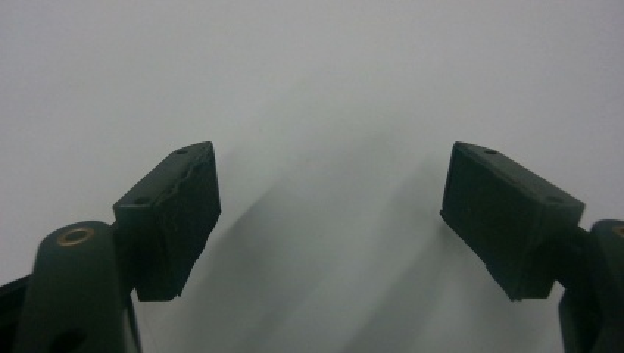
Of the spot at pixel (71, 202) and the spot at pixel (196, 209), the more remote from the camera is the spot at pixel (71, 202).
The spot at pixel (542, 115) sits 130 millimeters from the camera.
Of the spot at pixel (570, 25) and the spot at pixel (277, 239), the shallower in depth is the spot at pixel (277, 239).
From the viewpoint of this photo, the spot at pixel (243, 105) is 142 millimeters away.
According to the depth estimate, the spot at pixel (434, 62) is 148 millimeters from the camera.
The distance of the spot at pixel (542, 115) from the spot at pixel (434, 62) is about 50 millimeters.
